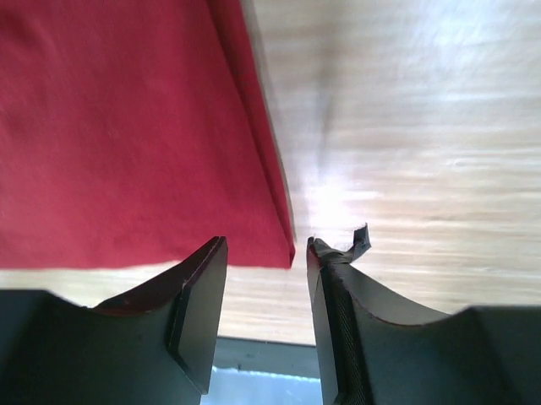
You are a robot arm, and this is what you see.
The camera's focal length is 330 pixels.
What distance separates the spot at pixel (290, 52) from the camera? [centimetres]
Approximately 12.2 cm.
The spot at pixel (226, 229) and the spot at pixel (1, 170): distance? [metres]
It comes to 0.137 m.
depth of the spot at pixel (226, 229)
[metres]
Looks like 0.202 m.
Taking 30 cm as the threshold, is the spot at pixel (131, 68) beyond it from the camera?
Nope
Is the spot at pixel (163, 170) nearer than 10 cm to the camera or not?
Nope
